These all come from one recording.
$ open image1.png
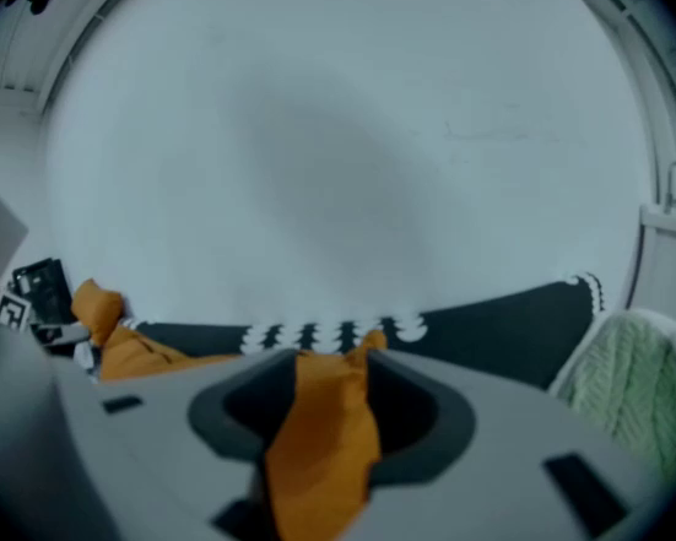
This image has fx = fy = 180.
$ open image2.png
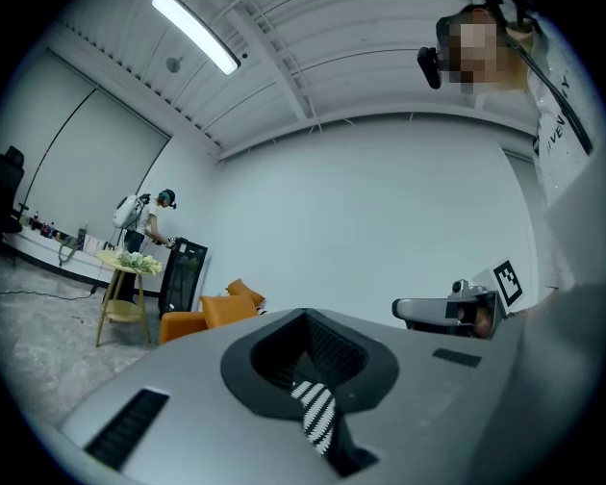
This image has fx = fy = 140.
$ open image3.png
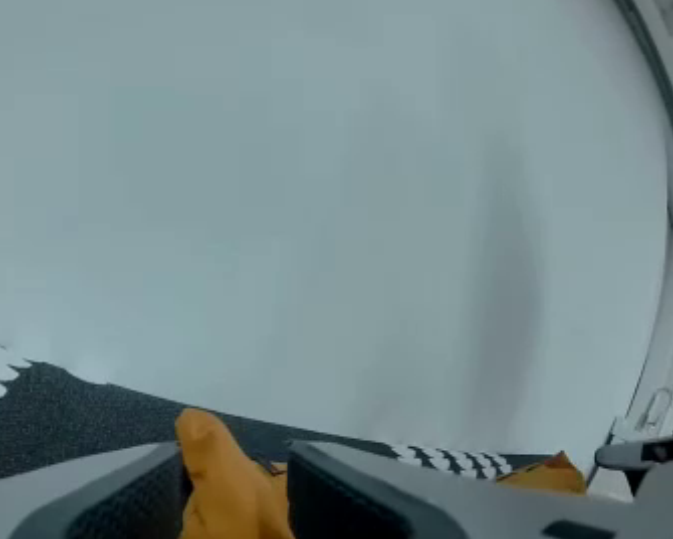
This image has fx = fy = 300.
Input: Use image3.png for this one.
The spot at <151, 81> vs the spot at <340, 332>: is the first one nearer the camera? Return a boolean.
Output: true
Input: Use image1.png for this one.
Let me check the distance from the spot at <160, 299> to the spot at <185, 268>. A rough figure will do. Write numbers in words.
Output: seventeen centimetres
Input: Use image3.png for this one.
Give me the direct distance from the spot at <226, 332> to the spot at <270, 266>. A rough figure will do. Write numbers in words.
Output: eight centimetres
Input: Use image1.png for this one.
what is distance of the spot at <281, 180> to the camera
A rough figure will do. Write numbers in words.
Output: twenty-eight centimetres
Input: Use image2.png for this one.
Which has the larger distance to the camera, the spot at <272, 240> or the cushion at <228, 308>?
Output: the spot at <272, 240>
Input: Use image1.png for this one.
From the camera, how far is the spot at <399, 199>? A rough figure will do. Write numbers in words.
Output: twenty-seven centimetres
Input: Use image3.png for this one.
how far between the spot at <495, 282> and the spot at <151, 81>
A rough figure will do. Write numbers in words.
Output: fifty-four centimetres
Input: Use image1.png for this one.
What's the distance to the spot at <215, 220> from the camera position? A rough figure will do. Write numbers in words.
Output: thirty centimetres
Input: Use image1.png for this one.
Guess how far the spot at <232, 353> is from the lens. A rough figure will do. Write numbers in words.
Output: thirty centimetres
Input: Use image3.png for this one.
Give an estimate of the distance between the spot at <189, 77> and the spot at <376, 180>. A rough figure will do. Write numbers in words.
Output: twenty-four centimetres
